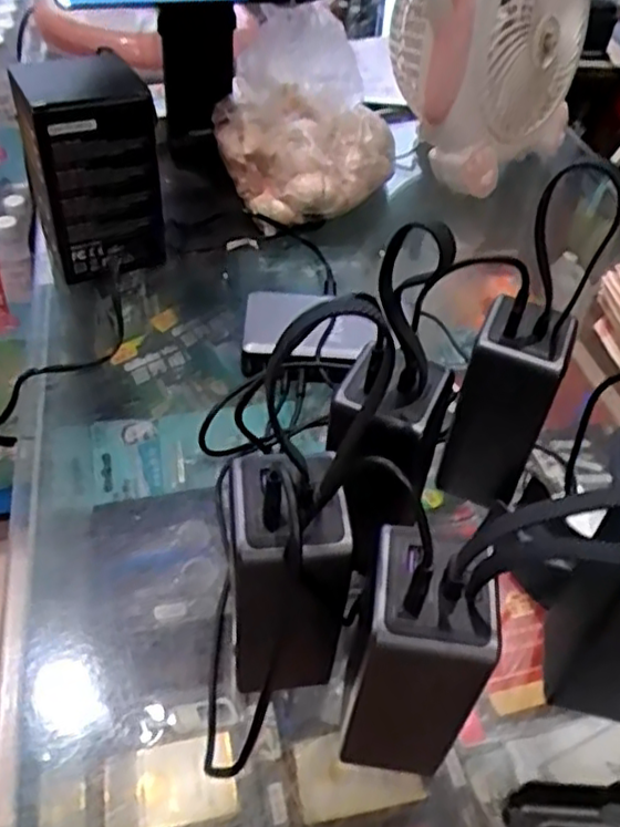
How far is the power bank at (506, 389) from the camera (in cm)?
41.3
